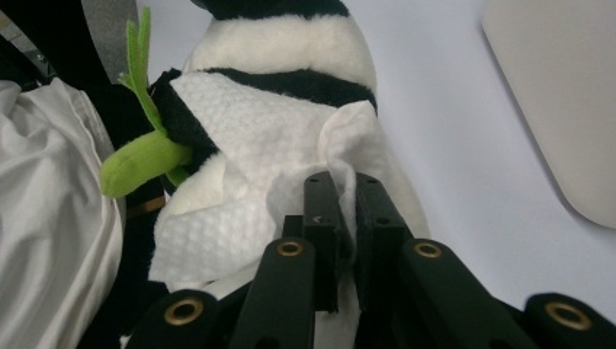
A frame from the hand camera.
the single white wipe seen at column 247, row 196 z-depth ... 11.3 centimeters
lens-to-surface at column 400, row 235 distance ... 7.2 centimeters
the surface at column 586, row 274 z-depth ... 21.1 centimeters
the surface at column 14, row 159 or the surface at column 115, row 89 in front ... the surface at column 14, row 159
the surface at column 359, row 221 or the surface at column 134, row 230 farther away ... the surface at column 134, row 230
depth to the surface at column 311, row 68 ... 16.9 centimeters
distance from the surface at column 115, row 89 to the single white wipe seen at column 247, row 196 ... 38.8 centimeters
